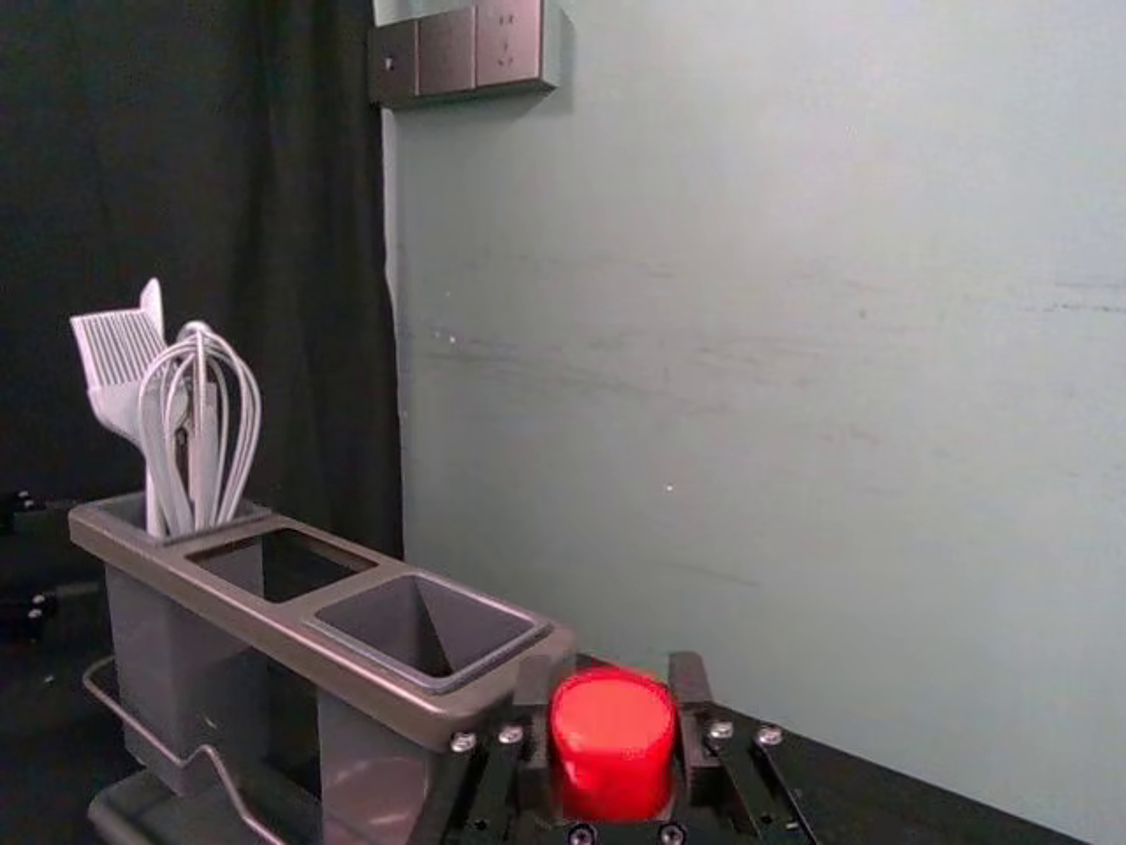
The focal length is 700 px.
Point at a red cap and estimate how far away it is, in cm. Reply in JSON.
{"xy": [611, 713], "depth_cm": 13.8}
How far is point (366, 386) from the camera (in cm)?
91.1
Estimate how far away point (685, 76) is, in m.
0.682
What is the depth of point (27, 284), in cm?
71.0
